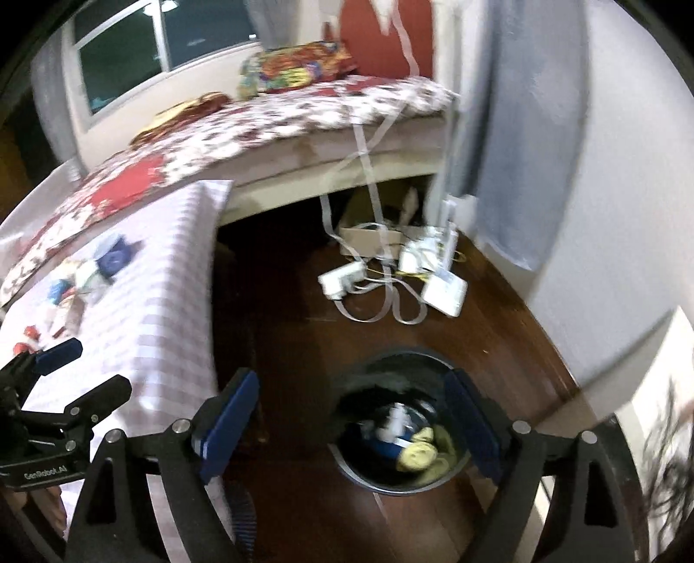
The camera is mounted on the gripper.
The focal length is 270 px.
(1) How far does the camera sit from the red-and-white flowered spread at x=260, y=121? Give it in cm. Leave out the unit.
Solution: 52.1
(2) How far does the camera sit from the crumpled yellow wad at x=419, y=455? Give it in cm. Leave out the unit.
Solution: 45.4
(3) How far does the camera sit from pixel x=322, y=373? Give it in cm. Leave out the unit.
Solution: 66.3
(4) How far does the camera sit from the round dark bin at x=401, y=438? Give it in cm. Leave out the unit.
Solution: 51.4
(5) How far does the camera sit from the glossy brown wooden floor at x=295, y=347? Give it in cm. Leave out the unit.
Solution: 71.7
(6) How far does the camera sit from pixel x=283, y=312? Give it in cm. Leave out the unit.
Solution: 79.3
